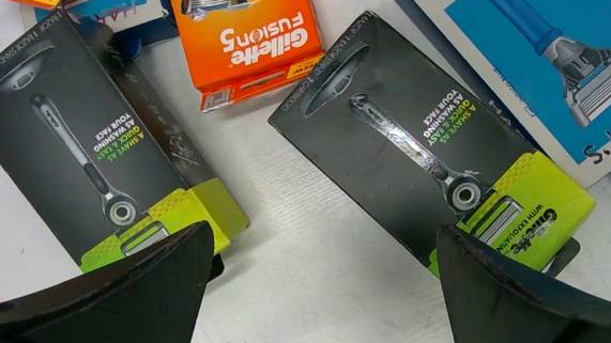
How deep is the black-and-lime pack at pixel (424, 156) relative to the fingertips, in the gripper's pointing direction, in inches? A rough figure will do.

About 4 in.

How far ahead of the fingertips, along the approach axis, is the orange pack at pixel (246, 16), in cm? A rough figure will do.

About 20 cm.

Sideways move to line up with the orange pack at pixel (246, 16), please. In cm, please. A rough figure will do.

7 cm to the left.

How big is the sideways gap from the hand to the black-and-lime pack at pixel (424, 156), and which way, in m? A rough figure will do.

0.05 m to the right.

